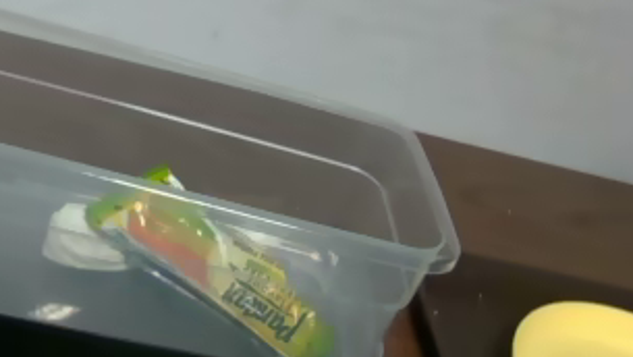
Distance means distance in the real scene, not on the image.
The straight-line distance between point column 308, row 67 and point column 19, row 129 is 0.300 m.
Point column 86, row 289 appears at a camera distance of 0.273 m.
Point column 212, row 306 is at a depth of 0.277 m.
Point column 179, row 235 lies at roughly 0.259 m from the camera.
